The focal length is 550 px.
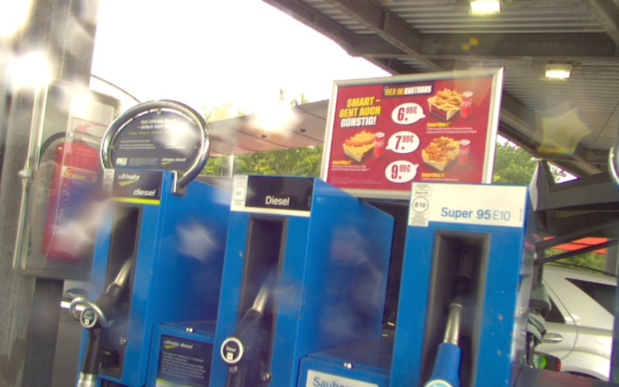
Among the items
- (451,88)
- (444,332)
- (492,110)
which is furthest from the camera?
(444,332)

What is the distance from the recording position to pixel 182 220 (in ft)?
4.56

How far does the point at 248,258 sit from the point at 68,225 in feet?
1.91

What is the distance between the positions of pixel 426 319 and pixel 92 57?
5.37 ft

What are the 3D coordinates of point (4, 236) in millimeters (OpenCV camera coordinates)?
(-1092, 142, 1843)

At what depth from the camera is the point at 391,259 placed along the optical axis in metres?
1.57

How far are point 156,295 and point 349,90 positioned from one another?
6.07 feet

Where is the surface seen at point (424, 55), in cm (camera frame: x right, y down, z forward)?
(28, -33, 146)

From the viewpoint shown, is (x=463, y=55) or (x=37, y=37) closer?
(x=463, y=55)

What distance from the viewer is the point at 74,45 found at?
190 cm

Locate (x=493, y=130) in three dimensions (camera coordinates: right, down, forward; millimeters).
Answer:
(382, -124, 1241)

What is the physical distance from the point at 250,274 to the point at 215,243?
0.73 feet

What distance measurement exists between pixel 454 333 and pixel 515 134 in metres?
1.14

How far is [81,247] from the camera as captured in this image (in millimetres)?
1725

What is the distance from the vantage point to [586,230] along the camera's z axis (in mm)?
2253

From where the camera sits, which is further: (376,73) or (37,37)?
(37,37)

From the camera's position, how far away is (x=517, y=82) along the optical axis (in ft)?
4.31

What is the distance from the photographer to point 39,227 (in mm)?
1783

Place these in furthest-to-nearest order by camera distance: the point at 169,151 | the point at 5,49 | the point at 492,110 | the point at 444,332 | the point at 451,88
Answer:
the point at 444,332 > the point at 5,49 > the point at 169,151 > the point at 451,88 > the point at 492,110

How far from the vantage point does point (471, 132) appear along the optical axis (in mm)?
1303

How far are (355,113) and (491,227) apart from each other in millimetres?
588

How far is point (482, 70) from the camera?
133 cm
